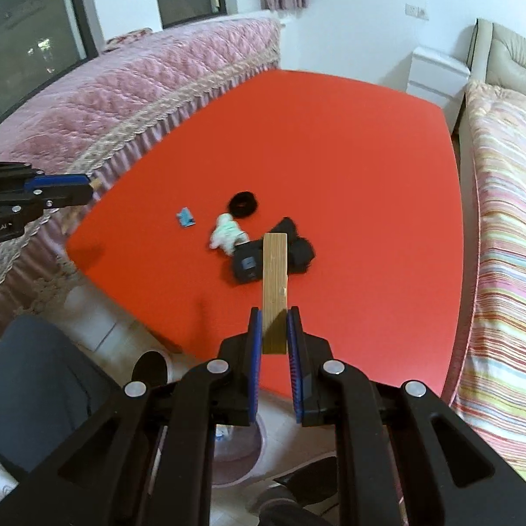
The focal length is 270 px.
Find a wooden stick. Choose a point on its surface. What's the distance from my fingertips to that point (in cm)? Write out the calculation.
Where the fingertips would meet: at (273, 324), depth ~ 12.9 cm
Wooden stick: at (275, 279), depth ~ 12.9 cm
Ahead = object depth - fingertip depth = 12.9 - 12.9 = 0.0 cm
Right of the fingertips ~ 0.1 cm
Down from the fingertips ~ -2.3 cm
Straight-line distance = sqrt(ahead**2 + right**2 + down**2) = sqrt(0.0**2 + 0.1**2 + (-2.3)**2) = 2.3 cm
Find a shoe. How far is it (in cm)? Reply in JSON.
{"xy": [153, 367], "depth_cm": 63.1}
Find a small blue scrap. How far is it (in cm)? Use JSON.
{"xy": [186, 219], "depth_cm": 32.3}
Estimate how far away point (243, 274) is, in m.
0.25
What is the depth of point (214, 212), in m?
0.33
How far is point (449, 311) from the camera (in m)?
0.24
